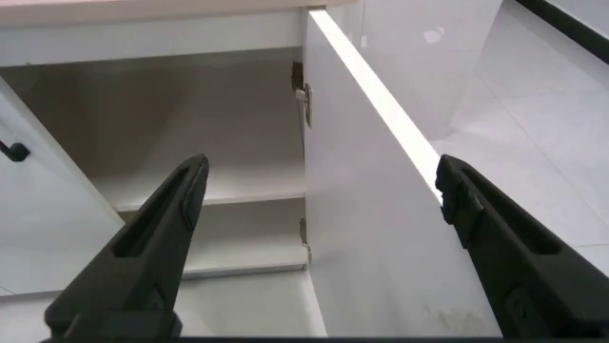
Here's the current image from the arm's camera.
> In this photo, does the open cabinet at [190, 124] lie less than 400 mm from the point the shot was taken from?
No.
> Range to point [99, 193], in mm? Digits only.
546
> What's the z-distance of point [413, 49] from the camera, in mm? Digits only.
951
